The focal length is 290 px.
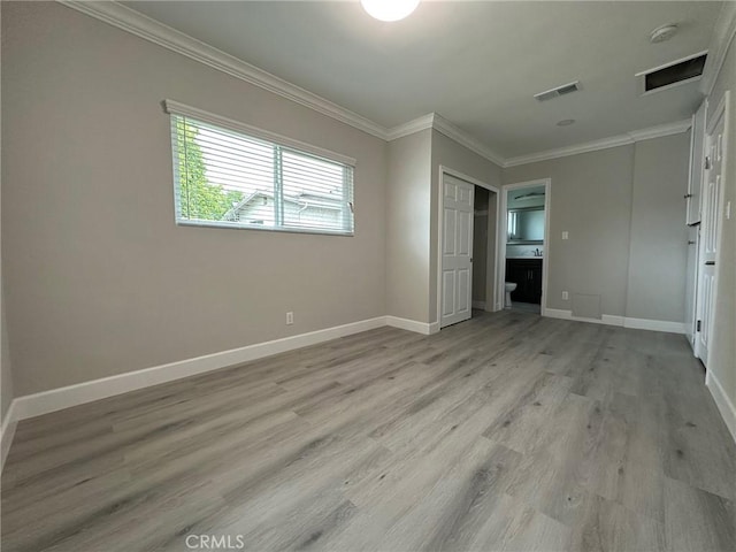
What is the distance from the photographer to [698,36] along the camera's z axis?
2.11 meters

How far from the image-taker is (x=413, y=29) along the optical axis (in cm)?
208

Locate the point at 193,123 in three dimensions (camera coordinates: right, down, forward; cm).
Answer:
(-137, -120, 229)

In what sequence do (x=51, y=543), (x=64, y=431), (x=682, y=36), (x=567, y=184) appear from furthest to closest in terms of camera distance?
(x=567, y=184) > (x=682, y=36) > (x=64, y=431) > (x=51, y=543)

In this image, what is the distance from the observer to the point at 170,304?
221 centimetres

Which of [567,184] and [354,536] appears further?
[567,184]

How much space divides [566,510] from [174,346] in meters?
2.53

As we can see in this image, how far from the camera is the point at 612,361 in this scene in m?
2.64

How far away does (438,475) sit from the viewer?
1.28m

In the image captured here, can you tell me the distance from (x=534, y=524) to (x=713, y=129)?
3361 millimetres

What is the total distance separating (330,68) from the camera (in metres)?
2.53

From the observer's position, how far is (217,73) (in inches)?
94.4

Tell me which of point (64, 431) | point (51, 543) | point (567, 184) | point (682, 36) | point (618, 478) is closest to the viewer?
point (51, 543)

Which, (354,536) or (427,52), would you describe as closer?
(354,536)

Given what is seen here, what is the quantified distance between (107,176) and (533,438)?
3042mm

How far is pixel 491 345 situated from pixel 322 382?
1.90 metres

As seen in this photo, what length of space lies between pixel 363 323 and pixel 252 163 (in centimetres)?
218

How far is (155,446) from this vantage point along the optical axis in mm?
1471

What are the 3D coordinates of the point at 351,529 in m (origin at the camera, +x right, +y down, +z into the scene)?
(-0.06, 0.89, 1.02)

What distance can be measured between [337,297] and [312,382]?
1307 mm

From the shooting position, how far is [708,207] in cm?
252

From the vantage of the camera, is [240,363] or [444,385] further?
[240,363]

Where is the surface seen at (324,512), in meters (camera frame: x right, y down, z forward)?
(-0.16, 0.89, 1.10)
